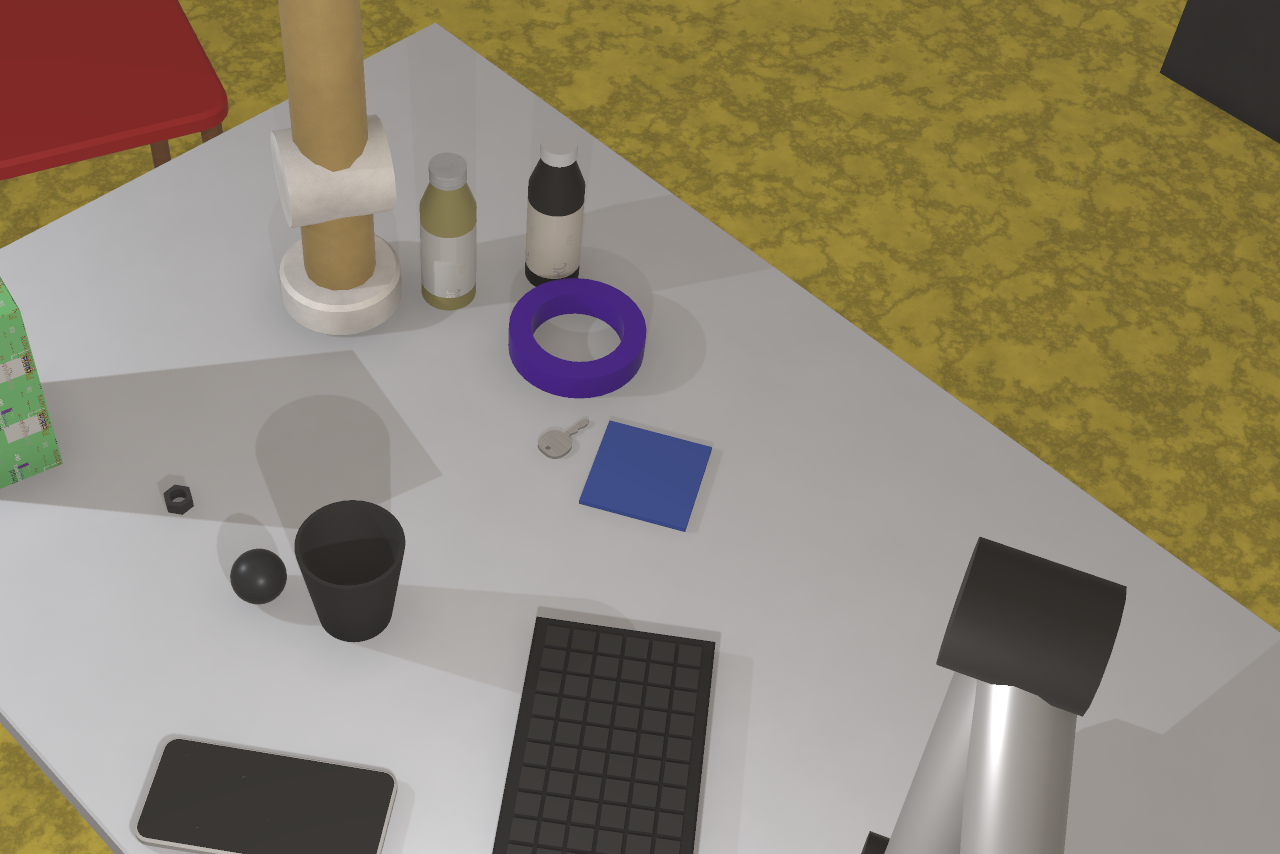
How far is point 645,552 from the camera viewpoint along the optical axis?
1308 millimetres

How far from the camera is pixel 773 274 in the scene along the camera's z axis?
4.954 ft

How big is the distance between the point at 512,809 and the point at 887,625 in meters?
0.317

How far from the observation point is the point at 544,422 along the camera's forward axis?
1382mm

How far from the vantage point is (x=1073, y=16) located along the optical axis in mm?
3266

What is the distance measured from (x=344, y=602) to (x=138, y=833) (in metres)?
0.198

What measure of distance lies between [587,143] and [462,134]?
11.5cm

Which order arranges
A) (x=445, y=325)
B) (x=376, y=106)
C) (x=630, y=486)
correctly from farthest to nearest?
(x=376, y=106), (x=445, y=325), (x=630, y=486)

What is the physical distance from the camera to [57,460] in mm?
1312

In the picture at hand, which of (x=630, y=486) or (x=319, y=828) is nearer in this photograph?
(x=319, y=828)

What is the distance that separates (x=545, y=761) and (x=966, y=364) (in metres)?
1.633

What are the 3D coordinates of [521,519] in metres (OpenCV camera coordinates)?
(-0.090, 0.070, 1.319)

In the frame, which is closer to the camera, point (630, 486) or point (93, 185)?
point (630, 486)

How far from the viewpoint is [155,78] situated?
2.246 meters

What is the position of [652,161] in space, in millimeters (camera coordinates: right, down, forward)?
(21, -445, 2910)

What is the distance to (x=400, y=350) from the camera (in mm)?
1419

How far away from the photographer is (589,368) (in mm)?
1390
